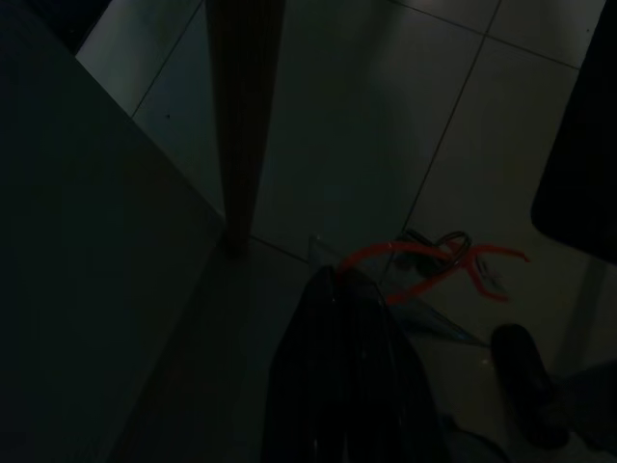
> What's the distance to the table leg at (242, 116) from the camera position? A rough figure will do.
About 30 cm
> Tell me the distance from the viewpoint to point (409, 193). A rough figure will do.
About 68 cm
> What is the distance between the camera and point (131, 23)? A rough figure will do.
About 78 cm
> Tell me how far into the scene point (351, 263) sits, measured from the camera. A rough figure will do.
About 11 cm
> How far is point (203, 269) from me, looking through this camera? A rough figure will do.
About 64 cm
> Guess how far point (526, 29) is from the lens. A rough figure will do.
About 75 cm
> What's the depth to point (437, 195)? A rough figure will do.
About 68 cm
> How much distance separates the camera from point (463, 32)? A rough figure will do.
About 75 cm
